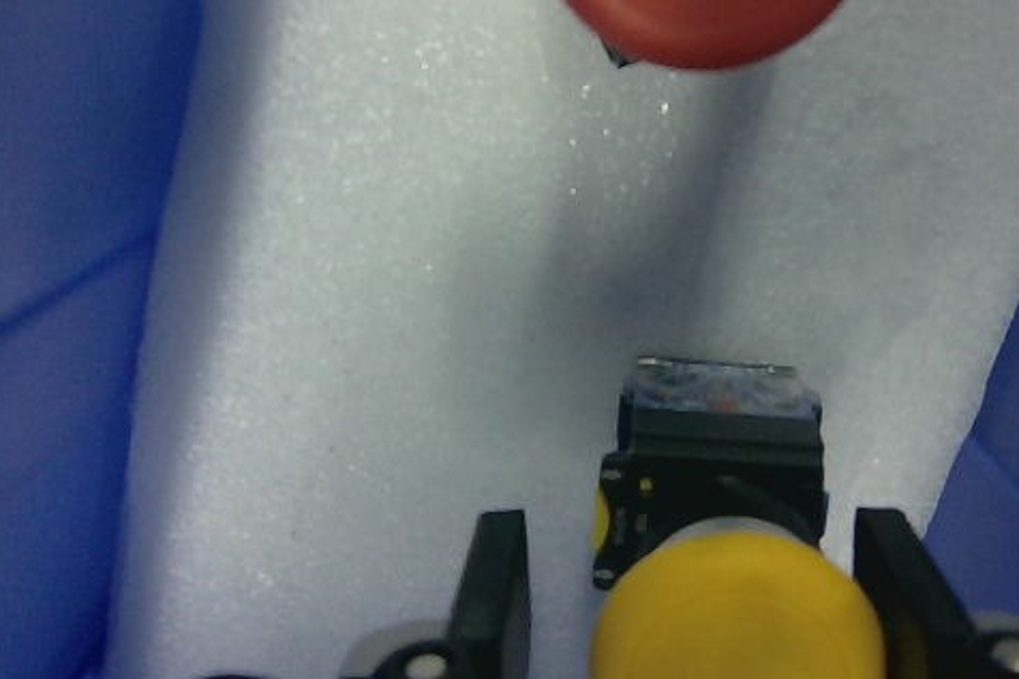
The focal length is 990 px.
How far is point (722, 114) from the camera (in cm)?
19.0
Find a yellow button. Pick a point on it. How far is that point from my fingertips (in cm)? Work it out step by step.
Where the fingertips would meet: pixel (686, 565), depth ~ 16.0 cm
Yellow button: pixel (735, 624), depth ~ 12.8 cm
Ahead = object depth - fingertip depth = 12.8 - 16.0 = -3.2 cm
Right of the fingertips ~ 0.4 cm
Down from the fingertips ~ -0.4 cm
Distance = sqrt(ahead**2 + right**2 + down**2) = sqrt((-3.2)**2 + 0.4**2 + (-0.4)**2) = 3.2 cm
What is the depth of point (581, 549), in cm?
20.7
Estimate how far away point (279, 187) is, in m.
0.187
